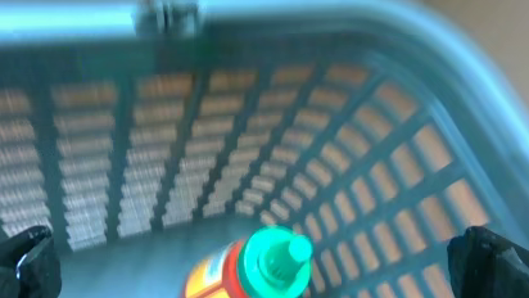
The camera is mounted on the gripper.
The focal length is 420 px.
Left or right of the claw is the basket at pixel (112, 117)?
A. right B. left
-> B
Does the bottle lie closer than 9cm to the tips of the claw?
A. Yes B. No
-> B
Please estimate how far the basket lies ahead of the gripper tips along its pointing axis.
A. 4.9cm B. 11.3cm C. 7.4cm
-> B
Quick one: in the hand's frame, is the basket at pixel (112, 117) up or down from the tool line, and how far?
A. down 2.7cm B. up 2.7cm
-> A
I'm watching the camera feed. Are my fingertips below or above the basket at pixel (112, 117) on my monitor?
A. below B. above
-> A
